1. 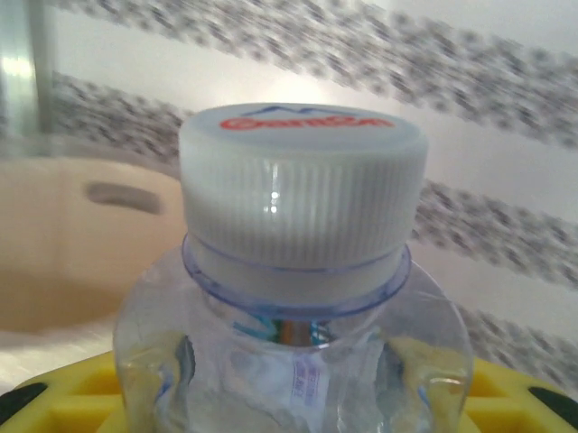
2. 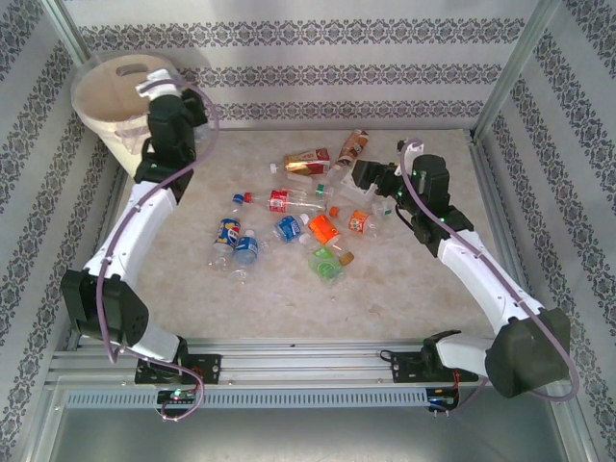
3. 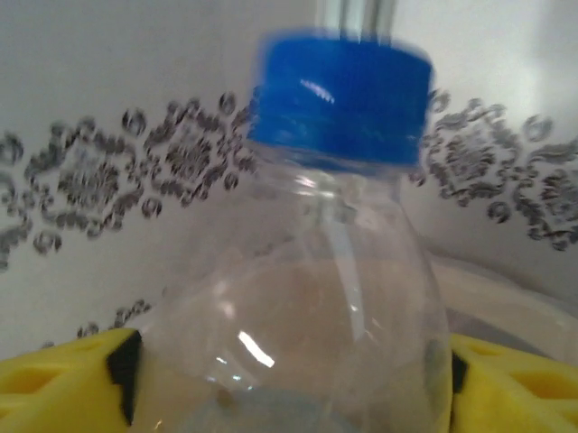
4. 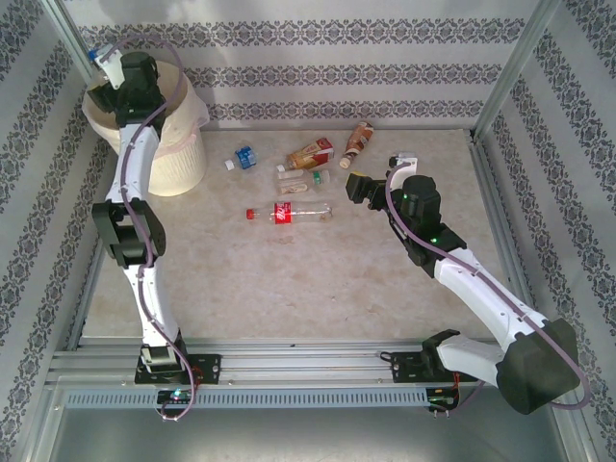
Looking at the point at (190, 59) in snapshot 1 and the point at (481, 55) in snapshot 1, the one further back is the point at (190, 59) in snapshot 1.
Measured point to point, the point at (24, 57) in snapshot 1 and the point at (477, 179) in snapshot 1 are 18.9 in apart.
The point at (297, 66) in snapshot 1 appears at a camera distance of 13.4 in.
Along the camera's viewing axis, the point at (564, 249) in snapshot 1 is 14.3 in out.
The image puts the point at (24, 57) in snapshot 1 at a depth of 14.4 in.
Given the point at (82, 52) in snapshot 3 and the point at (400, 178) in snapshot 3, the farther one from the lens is the point at (400, 178) in snapshot 3.
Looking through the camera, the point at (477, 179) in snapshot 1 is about 13.8 in away.
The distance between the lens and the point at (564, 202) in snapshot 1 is 13.5 in.
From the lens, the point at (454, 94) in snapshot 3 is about 8.7 in away.
